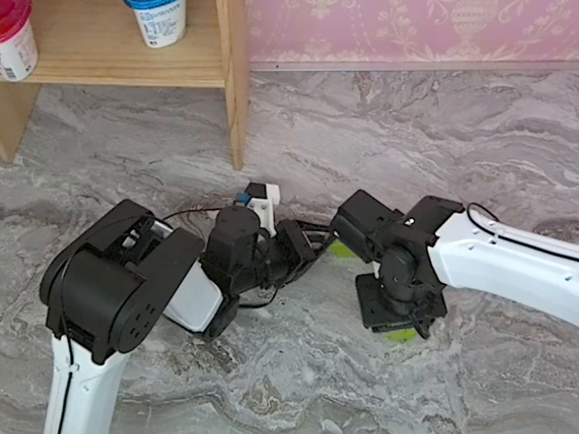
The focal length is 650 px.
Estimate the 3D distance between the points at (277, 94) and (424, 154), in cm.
28.4
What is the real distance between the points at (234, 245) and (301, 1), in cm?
51.5
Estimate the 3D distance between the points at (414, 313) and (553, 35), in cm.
68.0
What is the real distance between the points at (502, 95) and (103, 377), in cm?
87.8
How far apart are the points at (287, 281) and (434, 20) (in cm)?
55.7
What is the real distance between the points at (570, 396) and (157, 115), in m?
0.77
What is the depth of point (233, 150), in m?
1.04
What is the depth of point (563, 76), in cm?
122.0
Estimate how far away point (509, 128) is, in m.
1.14
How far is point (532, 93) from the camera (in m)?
1.19
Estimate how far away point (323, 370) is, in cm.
87.8
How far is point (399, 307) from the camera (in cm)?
75.7
